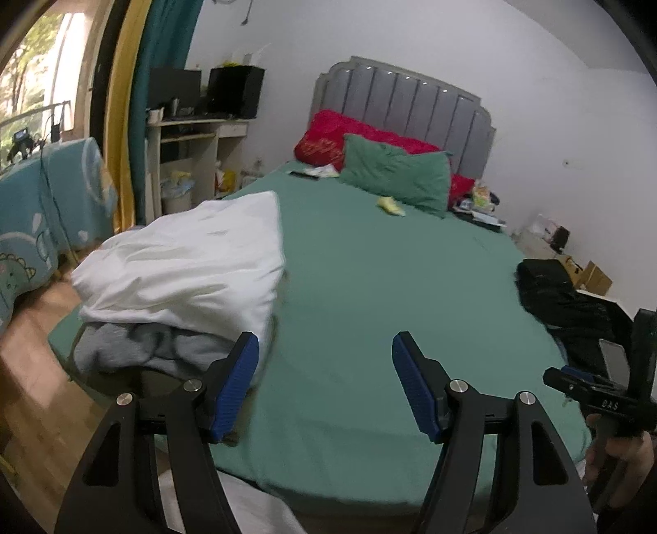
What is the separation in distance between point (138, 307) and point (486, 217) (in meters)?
1.604

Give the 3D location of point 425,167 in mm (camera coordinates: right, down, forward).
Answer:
(523, -525, 1165)

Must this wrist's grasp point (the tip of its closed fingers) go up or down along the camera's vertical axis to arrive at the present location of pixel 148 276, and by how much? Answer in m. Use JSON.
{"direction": "up", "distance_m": 0.028}

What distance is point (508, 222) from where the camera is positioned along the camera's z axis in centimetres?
186.0

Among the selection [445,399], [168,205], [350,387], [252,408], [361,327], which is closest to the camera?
[445,399]

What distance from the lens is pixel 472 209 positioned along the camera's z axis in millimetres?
1303

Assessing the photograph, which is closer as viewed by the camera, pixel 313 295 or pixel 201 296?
pixel 201 296

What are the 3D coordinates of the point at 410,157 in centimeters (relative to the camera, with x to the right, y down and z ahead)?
(46.3, -60.6, 122.6)

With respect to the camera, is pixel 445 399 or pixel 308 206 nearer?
pixel 445 399

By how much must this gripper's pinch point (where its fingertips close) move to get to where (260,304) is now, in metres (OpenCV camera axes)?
(-0.057, -0.003, 0.092)

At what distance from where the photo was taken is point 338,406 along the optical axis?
0.315 m

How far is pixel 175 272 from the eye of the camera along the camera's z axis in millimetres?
202

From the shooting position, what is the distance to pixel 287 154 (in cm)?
188.7

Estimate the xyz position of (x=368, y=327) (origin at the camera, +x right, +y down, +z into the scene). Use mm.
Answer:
(81, 107, 456)

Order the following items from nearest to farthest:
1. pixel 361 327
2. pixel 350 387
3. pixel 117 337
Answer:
pixel 117 337 → pixel 350 387 → pixel 361 327

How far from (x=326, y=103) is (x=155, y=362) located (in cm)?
193.6

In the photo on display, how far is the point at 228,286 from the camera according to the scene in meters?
0.203

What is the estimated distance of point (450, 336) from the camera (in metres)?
0.474

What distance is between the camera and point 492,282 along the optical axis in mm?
718

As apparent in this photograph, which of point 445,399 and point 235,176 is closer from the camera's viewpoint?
point 445,399

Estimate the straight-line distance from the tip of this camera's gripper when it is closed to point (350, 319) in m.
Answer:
0.344

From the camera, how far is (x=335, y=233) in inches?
29.88

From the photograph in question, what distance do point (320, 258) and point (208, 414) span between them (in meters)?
0.568

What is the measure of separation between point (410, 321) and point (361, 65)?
183.0cm

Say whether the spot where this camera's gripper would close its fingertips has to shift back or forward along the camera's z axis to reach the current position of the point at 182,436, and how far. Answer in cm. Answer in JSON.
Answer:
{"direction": "back", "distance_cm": 8.2}

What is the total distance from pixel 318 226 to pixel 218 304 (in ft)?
1.970

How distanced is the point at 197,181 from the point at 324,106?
3.589ft
